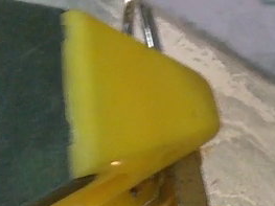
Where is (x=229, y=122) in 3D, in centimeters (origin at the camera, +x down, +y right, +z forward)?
(0.7, 3.3, 14.5)

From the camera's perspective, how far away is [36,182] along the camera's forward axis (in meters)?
0.068

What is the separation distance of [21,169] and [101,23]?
0.109 feet

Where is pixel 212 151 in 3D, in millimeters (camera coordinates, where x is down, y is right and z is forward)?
(18, 28, 150)

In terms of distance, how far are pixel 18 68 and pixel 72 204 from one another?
27 millimetres

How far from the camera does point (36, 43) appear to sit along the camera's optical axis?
0.080 meters

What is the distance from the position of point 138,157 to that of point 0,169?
0.92 inches

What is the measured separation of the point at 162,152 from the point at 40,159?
0.078 ft

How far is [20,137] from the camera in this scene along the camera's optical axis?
0.235 ft

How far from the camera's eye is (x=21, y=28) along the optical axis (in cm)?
8.1

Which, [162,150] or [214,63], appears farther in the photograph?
[214,63]

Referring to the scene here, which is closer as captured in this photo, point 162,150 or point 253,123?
point 162,150

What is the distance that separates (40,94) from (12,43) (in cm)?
1.3

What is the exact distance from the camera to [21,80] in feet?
0.250

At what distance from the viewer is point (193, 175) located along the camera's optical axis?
9.1 centimetres

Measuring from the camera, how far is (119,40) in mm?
85

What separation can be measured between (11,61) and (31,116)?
13 millimetres

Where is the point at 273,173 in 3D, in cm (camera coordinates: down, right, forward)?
(2.3, 4.4, 13.1)

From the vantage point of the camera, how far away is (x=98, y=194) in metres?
0.082

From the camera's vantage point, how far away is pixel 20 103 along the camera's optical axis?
0.074 metres
